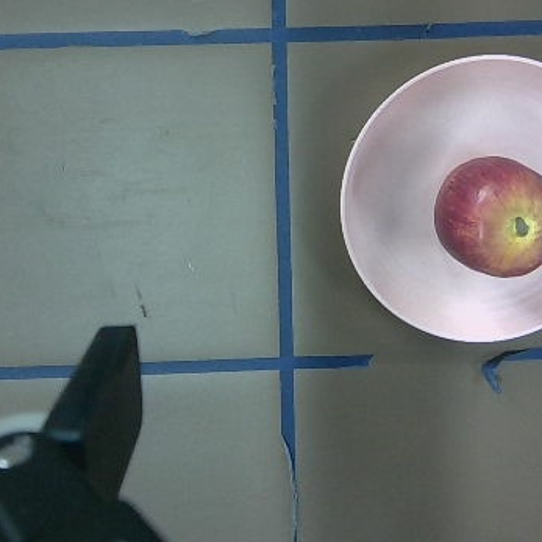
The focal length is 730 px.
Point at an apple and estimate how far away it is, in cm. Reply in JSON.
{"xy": [495, 219], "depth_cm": 43.7}
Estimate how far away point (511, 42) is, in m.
0.49
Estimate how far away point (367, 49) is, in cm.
49.1
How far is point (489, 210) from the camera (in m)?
0.44
